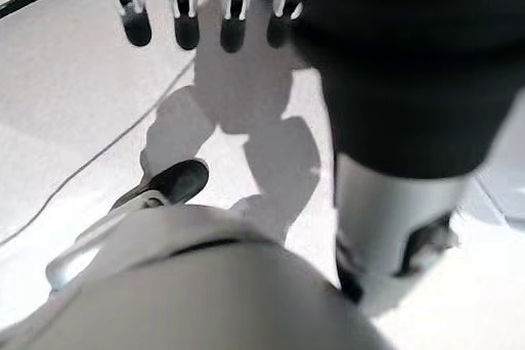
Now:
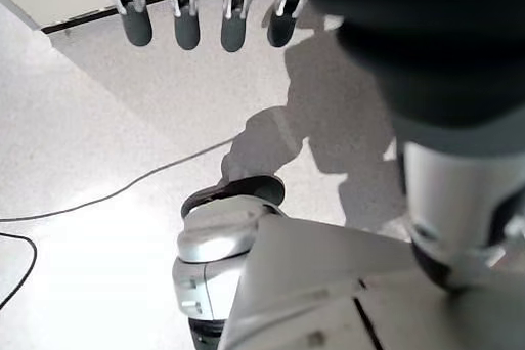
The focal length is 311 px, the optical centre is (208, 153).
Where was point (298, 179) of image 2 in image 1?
[219, 155]
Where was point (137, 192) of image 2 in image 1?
[55, 218]
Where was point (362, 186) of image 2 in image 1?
[279, 146]
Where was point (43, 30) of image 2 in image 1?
out of view
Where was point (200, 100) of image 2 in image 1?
[98, 103]
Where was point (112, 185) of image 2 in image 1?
[24, 219]
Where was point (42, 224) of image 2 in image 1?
out of view
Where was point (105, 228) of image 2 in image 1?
[30, 266]
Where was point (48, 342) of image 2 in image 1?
out of view
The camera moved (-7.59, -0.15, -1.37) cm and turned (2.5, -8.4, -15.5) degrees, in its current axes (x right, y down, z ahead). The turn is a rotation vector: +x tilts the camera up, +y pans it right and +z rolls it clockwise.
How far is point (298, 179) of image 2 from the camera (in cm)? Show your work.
In image 1: (219, 155)
Lens distortion: small
Corrected for the turn = (219, 155) rotated by (-2.5, 8.4, 15.5) degrees = (262, 178)
Parallax in x = 262 − 298 = -36 px
Pixels from centre = 262 − 208 = 54 px
Depth = (focal length × move right − pixels from centre × move ahead) / parallax = (311 × (-7.59) − 54 × (-1.37)) / (-36) = (-2360.49 − (-73.98)) / (-36) = -2286.51 / (-36) = 63.5 cm
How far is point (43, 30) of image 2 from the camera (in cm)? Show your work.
In image 1: out of view, so can't triangulate
Depth ≈ 65.9 cm
